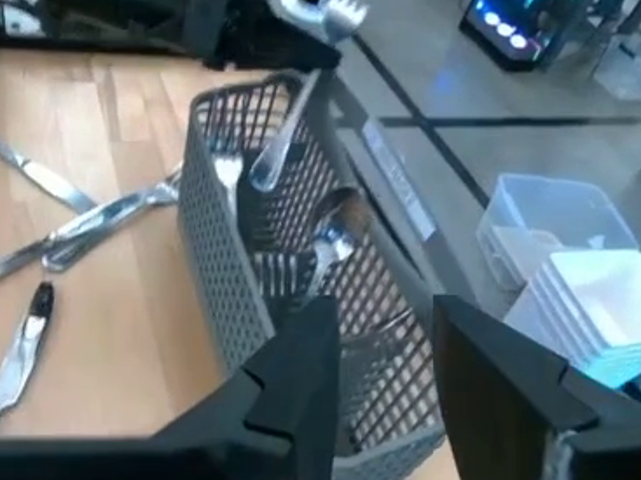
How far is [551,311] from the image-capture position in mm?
1525

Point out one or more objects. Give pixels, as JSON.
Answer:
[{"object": "fork", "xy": [285, 131]}]

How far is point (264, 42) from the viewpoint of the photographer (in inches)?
15.50

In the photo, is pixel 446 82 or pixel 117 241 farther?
pixel 446 82

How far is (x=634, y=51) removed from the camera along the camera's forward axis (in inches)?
122.94

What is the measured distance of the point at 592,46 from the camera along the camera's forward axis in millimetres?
3273

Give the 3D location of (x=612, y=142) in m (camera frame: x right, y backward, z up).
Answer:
(1.465, -2.795, 0.492)

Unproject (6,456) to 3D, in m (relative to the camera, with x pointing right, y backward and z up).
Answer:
(-0.019, -0.035, -0.013)

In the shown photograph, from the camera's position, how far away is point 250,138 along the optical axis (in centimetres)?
48.3

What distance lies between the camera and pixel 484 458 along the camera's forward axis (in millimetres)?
80

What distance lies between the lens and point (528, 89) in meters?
2.925

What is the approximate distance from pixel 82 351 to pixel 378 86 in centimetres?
225.5

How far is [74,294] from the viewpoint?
18.27 inches

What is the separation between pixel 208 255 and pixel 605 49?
11.460 ft

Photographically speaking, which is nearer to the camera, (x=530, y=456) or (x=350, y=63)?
(x=530, y=456)

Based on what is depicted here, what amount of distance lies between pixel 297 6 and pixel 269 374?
2.889 meters

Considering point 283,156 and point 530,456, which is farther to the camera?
point 283,156

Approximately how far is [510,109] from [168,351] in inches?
102.66
